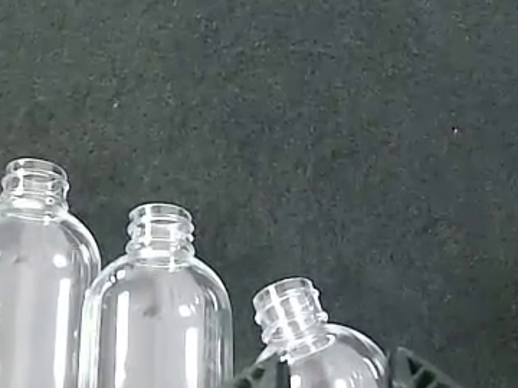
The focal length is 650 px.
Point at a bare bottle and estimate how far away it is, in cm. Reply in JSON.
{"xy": [157, 324], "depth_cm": 17.0}
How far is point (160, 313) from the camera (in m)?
0.171
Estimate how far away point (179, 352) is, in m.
0.169
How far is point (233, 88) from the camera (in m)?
0.224
